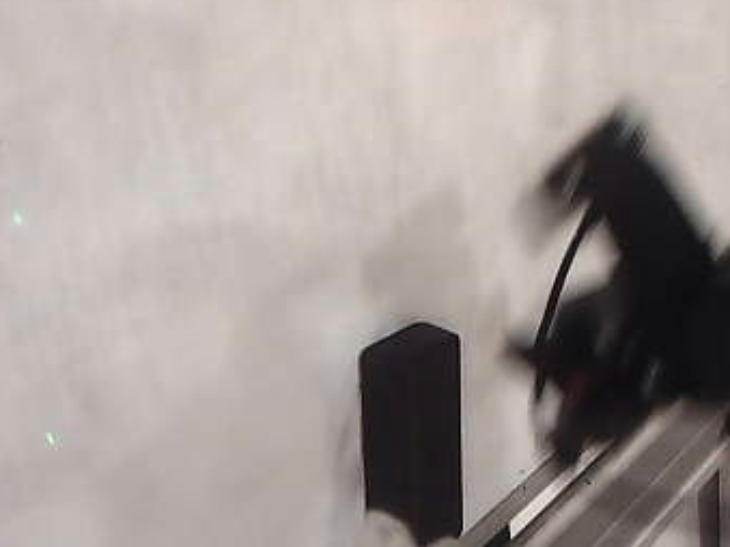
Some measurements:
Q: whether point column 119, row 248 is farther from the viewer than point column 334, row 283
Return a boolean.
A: false
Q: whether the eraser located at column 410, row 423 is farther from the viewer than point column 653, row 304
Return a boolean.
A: true
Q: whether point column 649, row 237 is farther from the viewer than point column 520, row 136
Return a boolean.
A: false
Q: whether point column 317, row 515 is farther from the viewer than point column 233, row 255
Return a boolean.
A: true
